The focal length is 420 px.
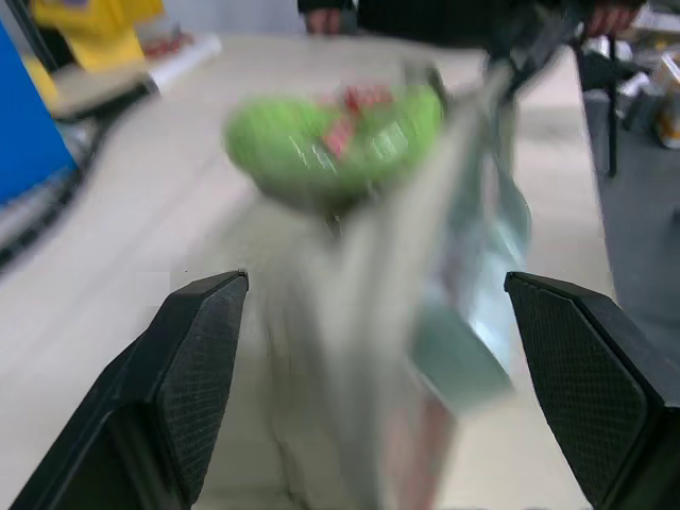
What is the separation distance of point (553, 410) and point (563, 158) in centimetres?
41.5

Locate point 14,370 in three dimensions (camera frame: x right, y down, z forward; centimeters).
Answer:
(-22.6, 7.8, 28.5)

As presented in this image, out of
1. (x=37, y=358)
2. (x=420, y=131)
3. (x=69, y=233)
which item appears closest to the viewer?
(x=420, y=131)

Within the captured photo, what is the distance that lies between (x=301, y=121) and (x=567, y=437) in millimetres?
112

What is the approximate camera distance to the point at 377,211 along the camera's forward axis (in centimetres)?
12.8

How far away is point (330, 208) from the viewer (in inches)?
5.40

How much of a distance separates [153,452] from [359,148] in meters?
0.096

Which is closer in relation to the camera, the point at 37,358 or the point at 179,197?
the point at 37,358

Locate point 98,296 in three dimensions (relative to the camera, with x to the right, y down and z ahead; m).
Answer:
(-0.192, 0.031, 0.328)

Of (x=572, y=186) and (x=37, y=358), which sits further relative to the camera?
(x=572, y=186)

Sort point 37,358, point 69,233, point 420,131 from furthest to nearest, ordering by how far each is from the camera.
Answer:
point 69,233, point 37,358, point 420,131

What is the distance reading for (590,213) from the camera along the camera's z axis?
0.363 metres

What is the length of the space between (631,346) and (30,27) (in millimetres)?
1048

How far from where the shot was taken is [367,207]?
5.21 inches

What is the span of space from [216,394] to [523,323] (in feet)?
0.222

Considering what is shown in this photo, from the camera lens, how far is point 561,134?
0.461 m

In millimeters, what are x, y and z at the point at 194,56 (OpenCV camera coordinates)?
(-237, -325, 673)

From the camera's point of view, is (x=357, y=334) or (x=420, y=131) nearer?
(x=357, y=334)

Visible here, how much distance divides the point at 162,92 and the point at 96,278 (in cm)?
37.8

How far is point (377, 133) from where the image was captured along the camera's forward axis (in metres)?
0.130

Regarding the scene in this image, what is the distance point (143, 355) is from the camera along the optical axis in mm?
64

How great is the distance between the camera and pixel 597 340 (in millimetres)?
68

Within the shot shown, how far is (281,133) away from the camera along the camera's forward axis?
13.4 centimetres
